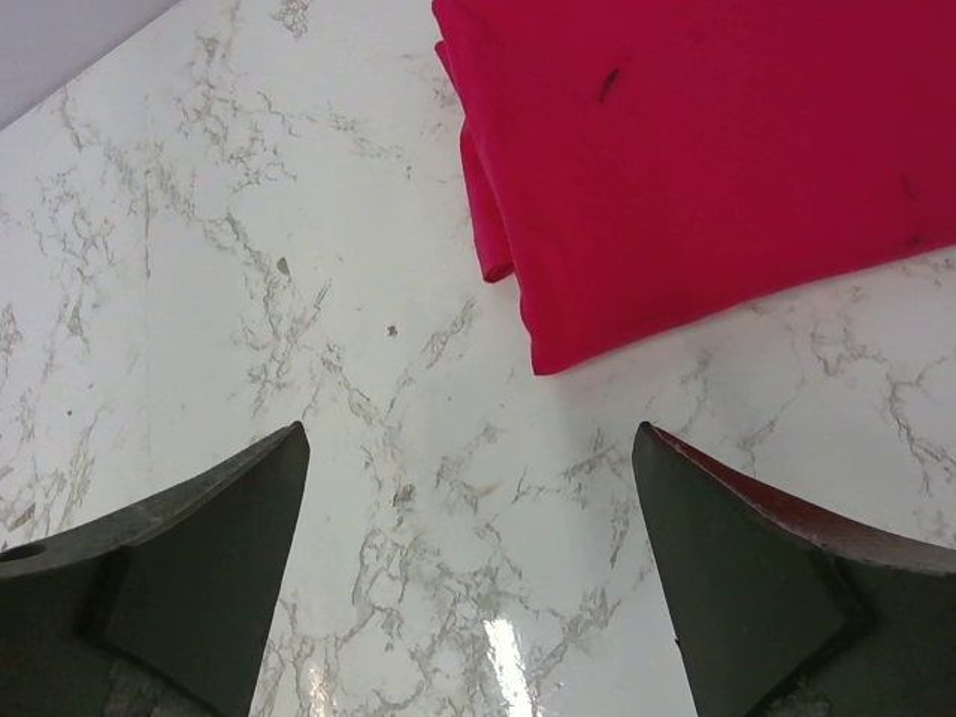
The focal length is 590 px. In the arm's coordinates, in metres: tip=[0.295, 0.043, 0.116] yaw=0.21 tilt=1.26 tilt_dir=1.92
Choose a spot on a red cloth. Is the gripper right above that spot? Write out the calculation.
Red cloth: at (678, 160)
Where the gripper would land: (574, 493)
Offset right in the image: about 0.059 m
Offset up in the image: about 0.120 m
Image right, in the arm's axes = (cos(yaw), sin(yaw)) = (cos(0.21), sin(0.21)) = (0.978, 0.208)
Image up, in the arm's axes = (-sin(yaw), cos(yaw)) = (-0.208, 0.978)
Move = offset right * image right + offset up * image up = 0.059 * (0.978, 0.208) + 0.120 * (-0.208, 0.978) = (0.033, 0.130) m
New position = tip + move = (0.295, 0.043) + (0.033, 0.130) = (0.328, 0.173) m
Length of the move = sqrt(0.033^2 + 0.130^2) = 0.134 m
Lined up (within 0.02 m)? 0.134 >= 0.02, so no
